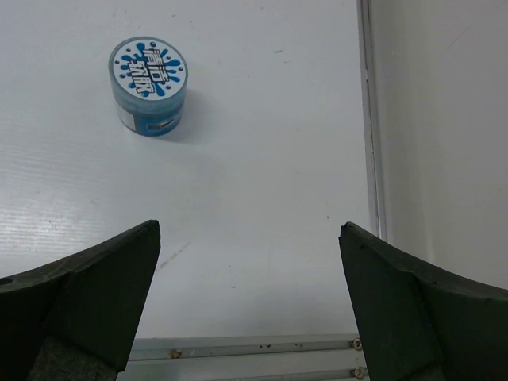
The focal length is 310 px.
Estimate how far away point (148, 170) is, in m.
0.308
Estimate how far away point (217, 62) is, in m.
0.360
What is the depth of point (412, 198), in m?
0.396
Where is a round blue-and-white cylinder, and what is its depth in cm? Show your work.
Location: (148, 75)
Edges: (148, 36), (148, 135)
Apparent size = 135 - 36 = 99 px
Physical size ≈ 8.8 cm
Depth = focal length * physical size / apparent size = 310 * 8.8 / 99 = 27.6 cm
